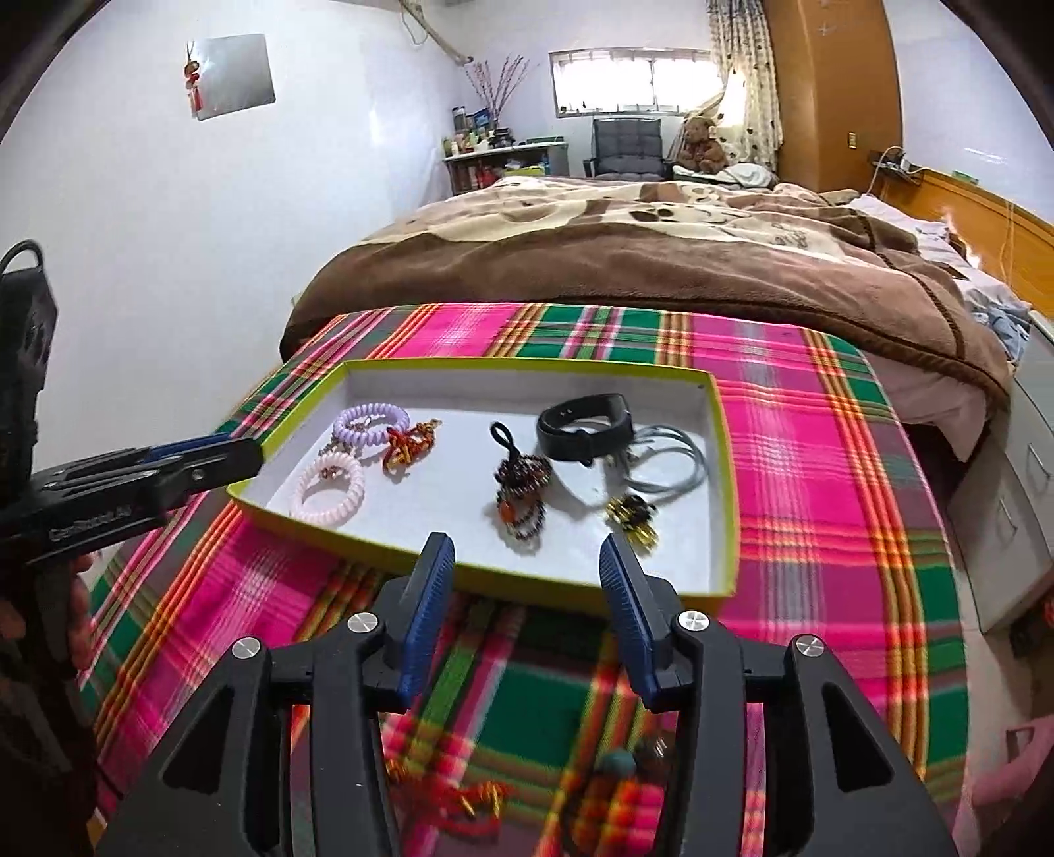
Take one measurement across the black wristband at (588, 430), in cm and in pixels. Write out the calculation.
True size ≈ 5.0 cm
Endpoints: (539, 443), (631, 420)
Size in pixels = √((631 - 539)² + (443 - 420)²) = 95 px
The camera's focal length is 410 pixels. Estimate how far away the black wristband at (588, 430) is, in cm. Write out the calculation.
Distance = focal length × true size / size in pixels = 410 × 5.0 / 95 = 21.6 cm
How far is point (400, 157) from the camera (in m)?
1.810
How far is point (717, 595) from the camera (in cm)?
12.7
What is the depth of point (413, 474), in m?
0.242
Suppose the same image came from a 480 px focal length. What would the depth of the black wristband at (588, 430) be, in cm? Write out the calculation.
Distance = focal length × true size / size in pixels = 480 × 5.0 / 95 = 25.3 cm
